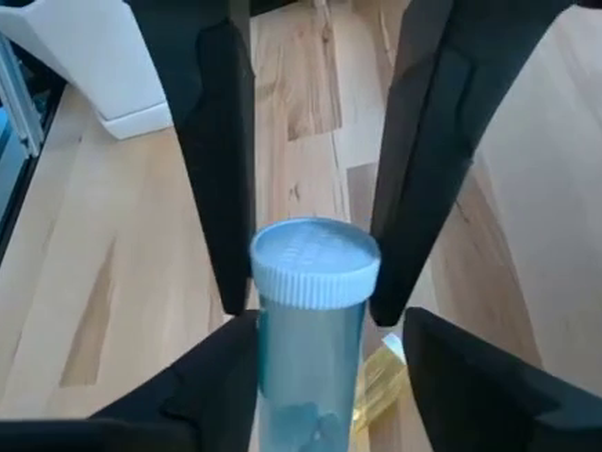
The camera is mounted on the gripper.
If this photo were rotated 180 degrees, which would then sit nearer the bottom edge, the blue bottle near (x=312, y=253) or the yellow bottle near (x=384, y=379)? -> the blue bottle
Turn the image a quarter turn anticlockwise: which of the yellow bottle near (x=384, y=379) or the blue bottle near (x=312, y=253) is then nearer the right-hand edge? -> the yellow bottle
